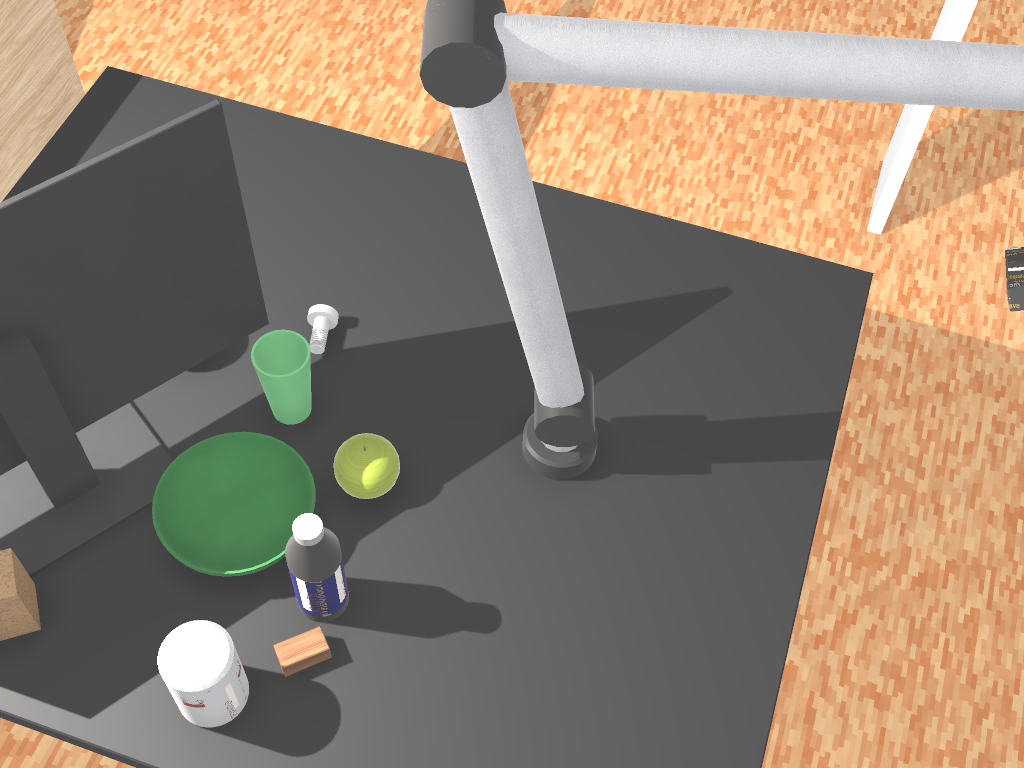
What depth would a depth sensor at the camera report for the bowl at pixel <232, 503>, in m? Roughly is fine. 1.4
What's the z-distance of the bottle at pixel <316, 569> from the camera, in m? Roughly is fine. 1.3
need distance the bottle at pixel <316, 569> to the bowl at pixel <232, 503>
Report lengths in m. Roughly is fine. 0.2
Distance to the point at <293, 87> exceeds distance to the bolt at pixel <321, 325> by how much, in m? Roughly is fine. 1.6
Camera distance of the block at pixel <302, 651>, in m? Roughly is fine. 1.3
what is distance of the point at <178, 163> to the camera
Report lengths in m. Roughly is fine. 1.2
